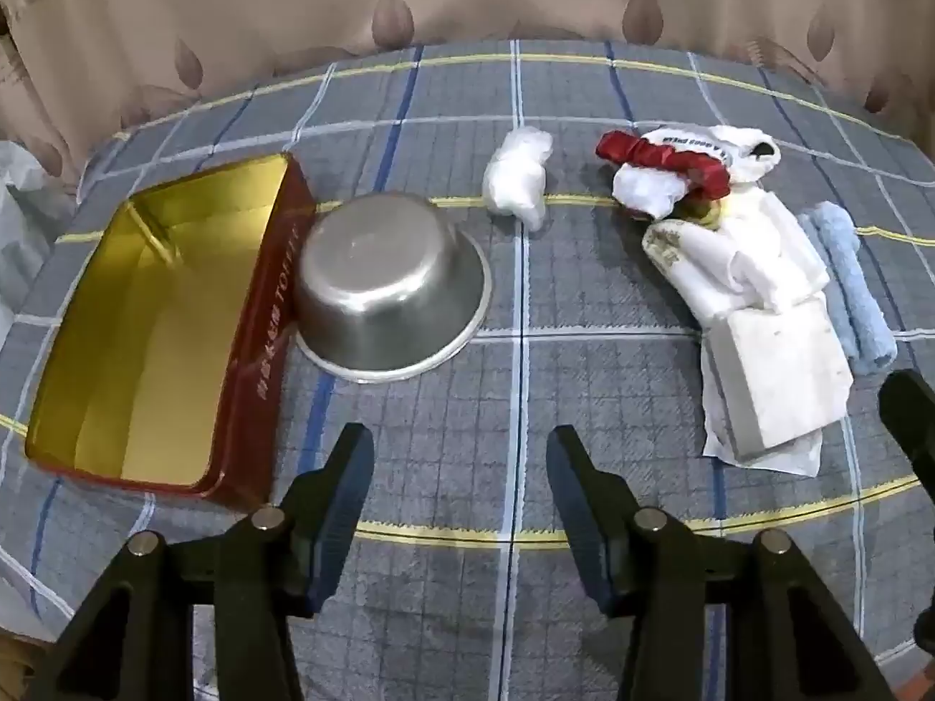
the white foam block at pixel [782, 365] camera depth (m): 0.168
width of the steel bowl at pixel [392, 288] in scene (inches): 4.5
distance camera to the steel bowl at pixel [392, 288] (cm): 21.9
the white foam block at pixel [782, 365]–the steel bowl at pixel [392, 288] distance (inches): 7.8
